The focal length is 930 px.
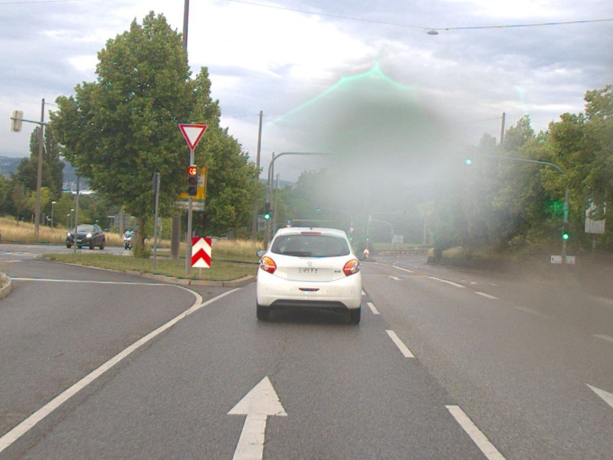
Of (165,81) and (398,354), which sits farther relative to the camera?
(165,81)

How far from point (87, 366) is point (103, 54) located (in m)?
30.0

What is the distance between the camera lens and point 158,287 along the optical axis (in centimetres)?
2233

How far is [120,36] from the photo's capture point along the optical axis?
39.3 metres

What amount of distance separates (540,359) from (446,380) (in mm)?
2249

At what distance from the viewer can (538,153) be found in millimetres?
51516

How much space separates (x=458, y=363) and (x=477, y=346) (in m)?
1.66

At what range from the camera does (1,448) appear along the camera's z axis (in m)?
6.18

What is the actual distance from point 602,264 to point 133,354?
1342 inches

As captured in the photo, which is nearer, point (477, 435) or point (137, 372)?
point (477, 435)

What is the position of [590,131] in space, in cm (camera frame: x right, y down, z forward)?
(1137, -377, 3723)

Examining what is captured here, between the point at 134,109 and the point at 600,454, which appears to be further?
the point at 134,109

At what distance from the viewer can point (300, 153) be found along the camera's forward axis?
46.1m

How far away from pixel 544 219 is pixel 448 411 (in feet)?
156

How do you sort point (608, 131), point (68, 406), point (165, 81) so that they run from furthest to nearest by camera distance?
1. point (608, 131)
2. point (165, 81)
3. point (68, 406)

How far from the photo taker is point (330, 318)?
15776 mm

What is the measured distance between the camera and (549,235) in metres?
53.5

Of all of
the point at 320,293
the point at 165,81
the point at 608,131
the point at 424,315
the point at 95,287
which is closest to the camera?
the point at 320,293

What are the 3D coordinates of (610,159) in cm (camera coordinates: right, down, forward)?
(1203, -265, 3685)

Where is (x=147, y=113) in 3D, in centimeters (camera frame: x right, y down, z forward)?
(-629, -439, 3662)

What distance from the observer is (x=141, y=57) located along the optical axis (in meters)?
37.5

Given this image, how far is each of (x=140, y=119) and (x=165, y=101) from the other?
1407mm

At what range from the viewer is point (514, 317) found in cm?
1723
